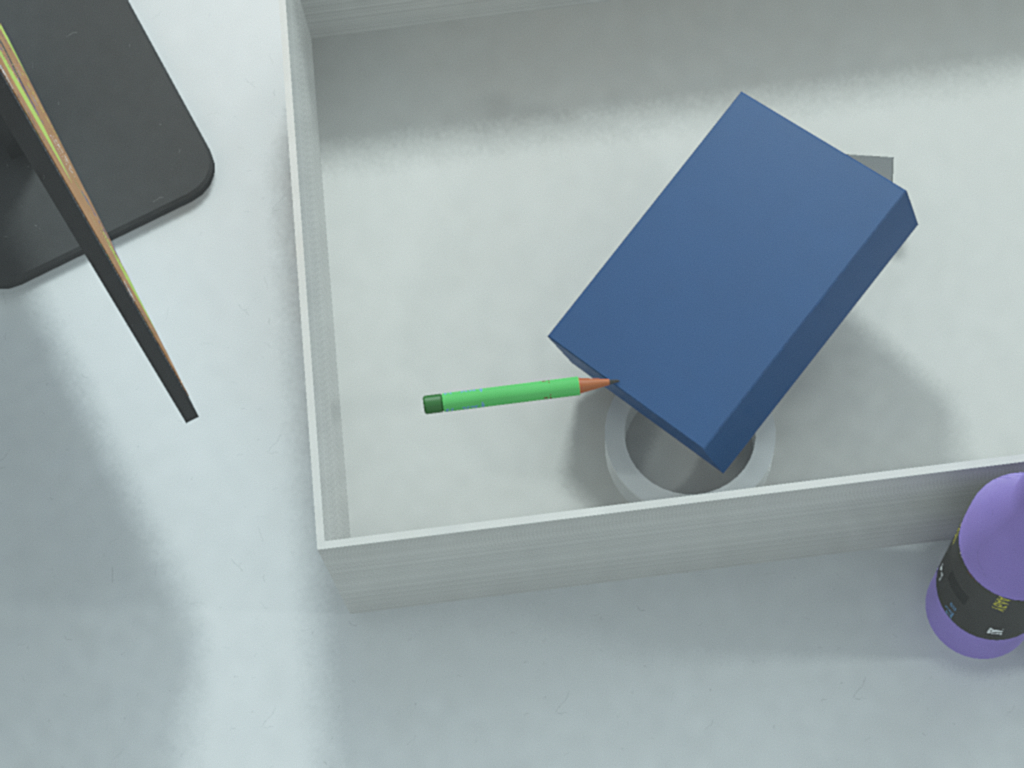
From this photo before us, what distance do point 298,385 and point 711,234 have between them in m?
0.27

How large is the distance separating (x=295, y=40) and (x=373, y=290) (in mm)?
160

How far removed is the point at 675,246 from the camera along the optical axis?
1.02 metres

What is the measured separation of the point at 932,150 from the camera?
1.14 m

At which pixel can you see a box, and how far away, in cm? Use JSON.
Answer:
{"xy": [735, 279], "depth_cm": 100.6}

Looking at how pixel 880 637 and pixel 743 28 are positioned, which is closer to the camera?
pixel 880 637

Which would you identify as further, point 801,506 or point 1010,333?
point 1010,333

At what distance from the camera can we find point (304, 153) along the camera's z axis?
1.07 meters

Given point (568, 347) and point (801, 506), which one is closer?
point (801, 506)

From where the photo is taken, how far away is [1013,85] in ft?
3.79

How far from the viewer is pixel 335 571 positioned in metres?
0.97

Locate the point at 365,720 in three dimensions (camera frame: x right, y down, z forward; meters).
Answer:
(-0.083, 0.190, 1.020)

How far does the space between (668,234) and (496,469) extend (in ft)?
0.57

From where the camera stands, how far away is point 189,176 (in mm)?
1156

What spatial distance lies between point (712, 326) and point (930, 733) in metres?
0.26

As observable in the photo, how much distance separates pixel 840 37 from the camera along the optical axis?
1.18 meters

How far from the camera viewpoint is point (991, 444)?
41.71 inches

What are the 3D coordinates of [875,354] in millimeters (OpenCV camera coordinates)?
(219, -18, 1087)
